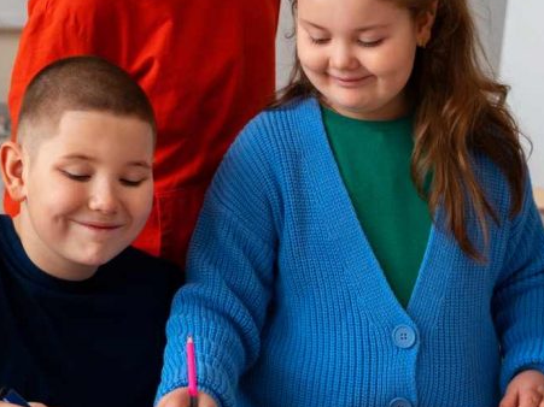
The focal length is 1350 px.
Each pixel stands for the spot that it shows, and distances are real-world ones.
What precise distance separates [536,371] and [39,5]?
30.2 inches

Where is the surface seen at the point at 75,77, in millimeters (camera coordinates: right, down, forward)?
(-218, -140, 1479)

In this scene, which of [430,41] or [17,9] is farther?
[17,9]

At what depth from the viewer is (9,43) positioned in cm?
287

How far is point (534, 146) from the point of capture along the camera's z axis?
2767 millimetres

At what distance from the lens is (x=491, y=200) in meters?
1.68

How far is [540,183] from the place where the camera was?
8.97ft

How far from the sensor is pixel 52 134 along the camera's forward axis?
4.79ft

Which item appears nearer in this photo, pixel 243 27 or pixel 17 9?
pixel 243 27

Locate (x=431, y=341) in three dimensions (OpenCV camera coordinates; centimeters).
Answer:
(18, 16, 159)

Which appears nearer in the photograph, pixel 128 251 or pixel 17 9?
pixel 128 251

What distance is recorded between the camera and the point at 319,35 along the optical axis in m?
1.59

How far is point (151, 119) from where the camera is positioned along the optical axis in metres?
1.49

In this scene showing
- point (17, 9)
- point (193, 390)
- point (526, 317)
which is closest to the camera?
point (193, 390)

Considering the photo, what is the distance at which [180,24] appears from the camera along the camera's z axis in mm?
1750

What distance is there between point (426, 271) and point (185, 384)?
342mm

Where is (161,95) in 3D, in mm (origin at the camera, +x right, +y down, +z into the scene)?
(-145, -141, 1755)

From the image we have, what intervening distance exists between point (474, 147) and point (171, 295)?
42cm

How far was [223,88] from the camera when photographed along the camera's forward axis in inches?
71.3

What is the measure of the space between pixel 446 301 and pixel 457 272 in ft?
0.13

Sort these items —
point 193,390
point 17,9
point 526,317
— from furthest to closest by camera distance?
point 17,9
point 526,317
point 193,390

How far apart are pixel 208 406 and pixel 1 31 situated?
1.66m

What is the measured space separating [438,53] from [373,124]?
0.41 feet
